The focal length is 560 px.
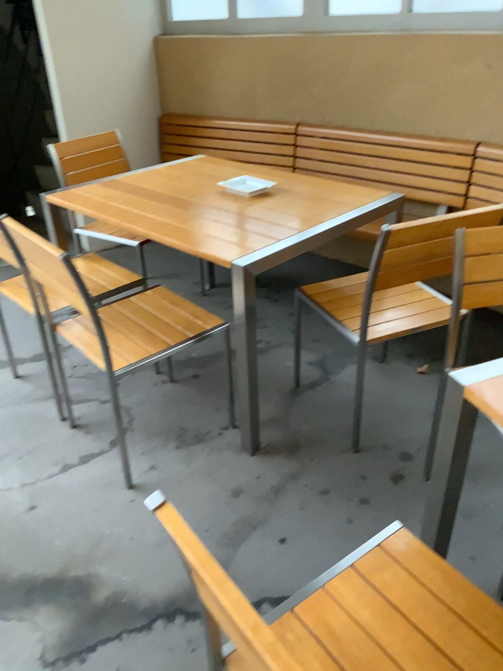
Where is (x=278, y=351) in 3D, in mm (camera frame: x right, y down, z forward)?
(125, 74, 2610)

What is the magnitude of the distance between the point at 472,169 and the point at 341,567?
2171mm

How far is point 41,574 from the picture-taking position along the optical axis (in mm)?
1589

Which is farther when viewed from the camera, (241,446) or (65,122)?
(65,122)

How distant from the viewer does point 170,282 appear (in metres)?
3.19

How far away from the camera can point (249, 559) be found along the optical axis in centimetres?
163

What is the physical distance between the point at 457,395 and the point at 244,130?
2.45 metres

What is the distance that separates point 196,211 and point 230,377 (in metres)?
0.68

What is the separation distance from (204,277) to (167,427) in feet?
4.22

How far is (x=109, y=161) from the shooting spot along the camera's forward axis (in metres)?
2.84

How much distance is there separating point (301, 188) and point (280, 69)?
134 centimetres

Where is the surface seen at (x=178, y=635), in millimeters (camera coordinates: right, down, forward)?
(-185, 758, 1422)

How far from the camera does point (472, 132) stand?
2.66 m

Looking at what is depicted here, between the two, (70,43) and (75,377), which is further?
(70,43)

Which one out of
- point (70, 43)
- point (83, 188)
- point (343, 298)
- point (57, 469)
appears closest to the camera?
point (57, 469)

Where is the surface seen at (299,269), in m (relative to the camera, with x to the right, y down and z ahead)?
(0.28, -0.39, 3.29)

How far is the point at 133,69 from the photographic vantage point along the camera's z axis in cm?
350

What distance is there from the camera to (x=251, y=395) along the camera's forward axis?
192 centimetres

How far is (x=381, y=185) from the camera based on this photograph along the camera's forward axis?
296 cm

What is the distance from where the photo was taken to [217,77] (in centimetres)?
351

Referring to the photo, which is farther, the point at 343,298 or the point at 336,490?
the point at 343,298

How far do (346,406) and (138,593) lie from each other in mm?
1085

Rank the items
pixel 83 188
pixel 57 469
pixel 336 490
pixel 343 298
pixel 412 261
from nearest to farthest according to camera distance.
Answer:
1. pixel 412 261
2. pixel 336 490
3. pixel 57 469
4. pixel 343 298
5. pixel 83 188
